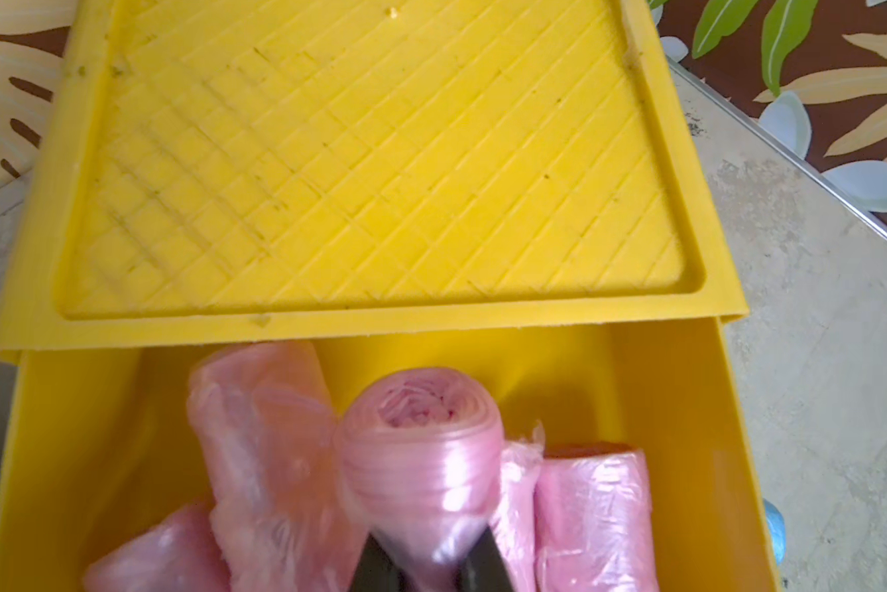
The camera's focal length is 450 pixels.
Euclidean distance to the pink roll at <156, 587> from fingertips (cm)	8
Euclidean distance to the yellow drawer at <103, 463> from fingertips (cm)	11
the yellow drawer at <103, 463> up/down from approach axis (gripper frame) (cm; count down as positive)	2
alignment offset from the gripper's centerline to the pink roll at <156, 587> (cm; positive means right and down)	[-7, 3]
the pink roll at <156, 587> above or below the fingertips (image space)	below
